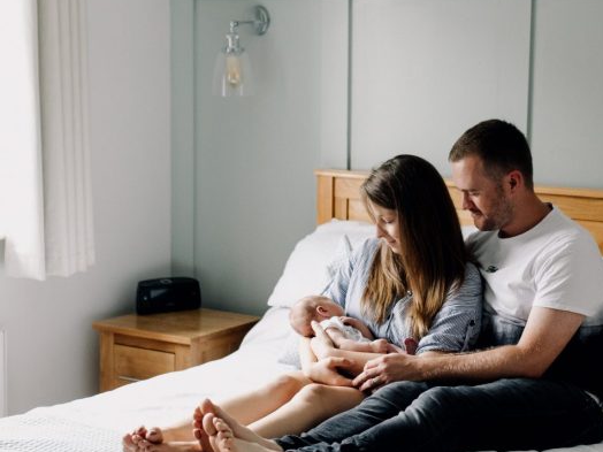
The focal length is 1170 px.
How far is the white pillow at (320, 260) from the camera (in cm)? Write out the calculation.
Edges: (353, 221), (272, 308)
Physical size: about 36.4 cm
Size in the image = sqrt((353 - 272)^2 + (308 - 221)^2) = 119 px
Distance from the camera = focal length * physical size / size in the image = 1170 * 36.4 / 119 = 357.9 cm
